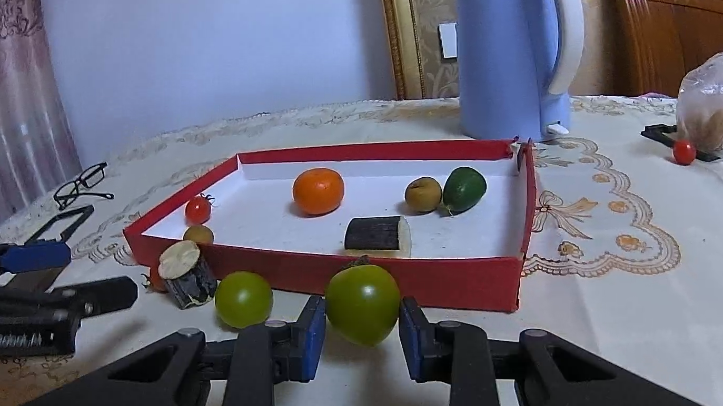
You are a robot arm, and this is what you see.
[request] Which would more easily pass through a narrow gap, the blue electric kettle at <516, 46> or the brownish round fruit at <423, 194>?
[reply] the brownish round fruit
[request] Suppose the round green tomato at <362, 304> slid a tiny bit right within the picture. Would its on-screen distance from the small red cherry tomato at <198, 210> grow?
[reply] yes
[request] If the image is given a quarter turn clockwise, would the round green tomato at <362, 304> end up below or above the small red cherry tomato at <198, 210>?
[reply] below
